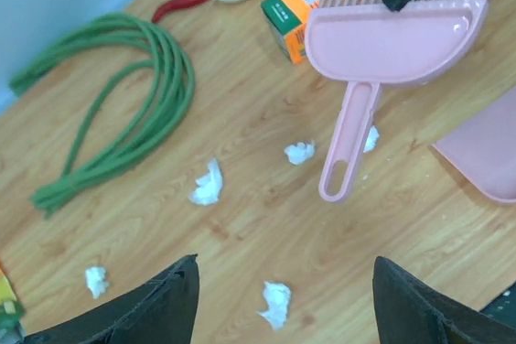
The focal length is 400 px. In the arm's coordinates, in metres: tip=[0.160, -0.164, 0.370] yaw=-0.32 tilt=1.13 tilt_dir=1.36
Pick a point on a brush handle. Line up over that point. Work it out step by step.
Brush handle: pixel (361, 94)
Going straight down, the gripper lands at: (346, 295)
Error right in the picture ≈ 0.029 m
Error up in the picture ≈ 0.119 m
Picture right, in the arm's axes = (cos(yaw), sin(yaw)) = (cos(-0.32), sin(-0.32)) = (0.949, -0.315)
Picture up, in the arm's axes = (-sin(yaw), cos(yaw)) = (0.315, 0.949)
Move = error right · picture right + error up · picture up = 0.029 · (0.949, -0.315) + 0.119 · (0.315, 0.949) = (0.065, 0.104) m
Target = tip + move = (0.160, -0.164) + (0.065, 0.104) = (0.225, -0.060) m
Length of the move = √(0.065² + 0.104²) = 0.123 m
Lined up already (within 0.02 m)? 0.123 ≥ 0.02, so no
